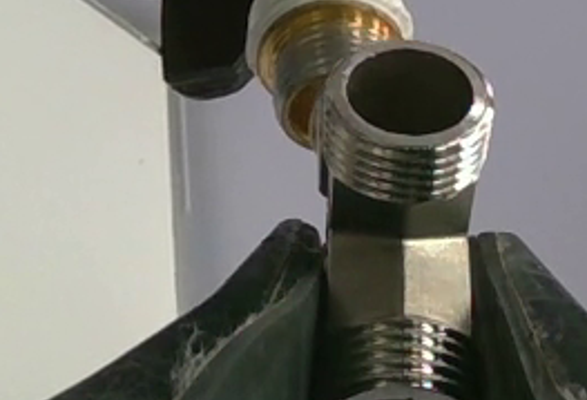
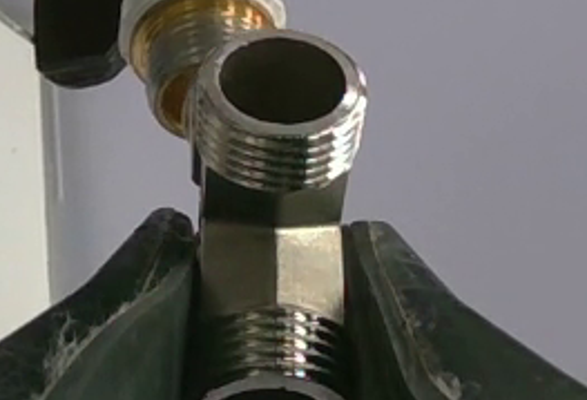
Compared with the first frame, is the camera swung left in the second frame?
no
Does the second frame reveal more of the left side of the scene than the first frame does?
no
